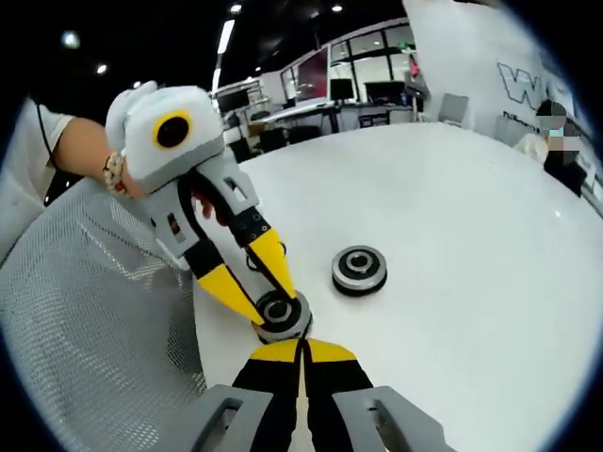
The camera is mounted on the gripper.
the spot at (345,299) vs the spot at (245,287) nearer: the spot at (345,299)
the spot at (342,216) depth estimate: 0.228 meters
3D dist the spot at (289,184) to the metal wheel near (284,315): 0.254 meters
the spot at (364,188) compared to the metal wheel near (284,315), nearer: the metal wheel near (284,315)
the spot at (317,222) vs the spot at (289,184) farther: the spot at (289,184)
distance the spot at (245,287) to the spot at (317,222): 0.108 meters
